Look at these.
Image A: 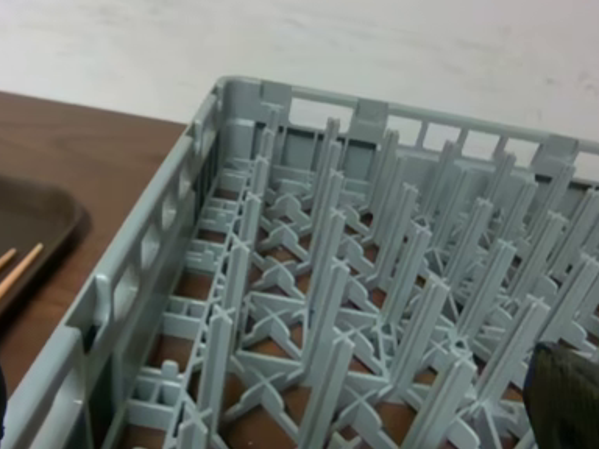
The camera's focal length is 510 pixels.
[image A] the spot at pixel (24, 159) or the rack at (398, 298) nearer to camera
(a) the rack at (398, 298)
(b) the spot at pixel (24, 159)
a
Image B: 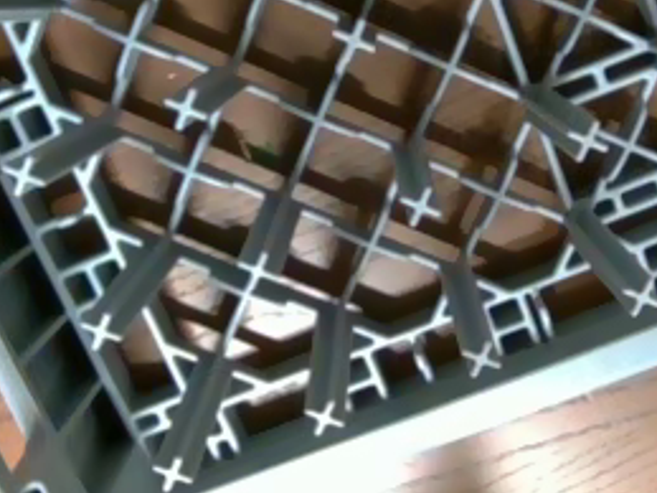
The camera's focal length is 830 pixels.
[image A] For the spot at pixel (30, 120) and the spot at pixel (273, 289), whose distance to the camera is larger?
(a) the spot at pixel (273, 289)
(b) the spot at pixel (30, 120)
b
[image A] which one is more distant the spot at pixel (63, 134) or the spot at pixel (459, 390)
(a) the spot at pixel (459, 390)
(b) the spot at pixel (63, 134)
b
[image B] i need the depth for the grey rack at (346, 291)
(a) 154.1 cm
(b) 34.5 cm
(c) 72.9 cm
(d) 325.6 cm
b
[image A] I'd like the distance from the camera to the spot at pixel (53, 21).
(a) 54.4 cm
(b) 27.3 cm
a
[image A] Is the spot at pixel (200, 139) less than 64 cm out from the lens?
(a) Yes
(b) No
a
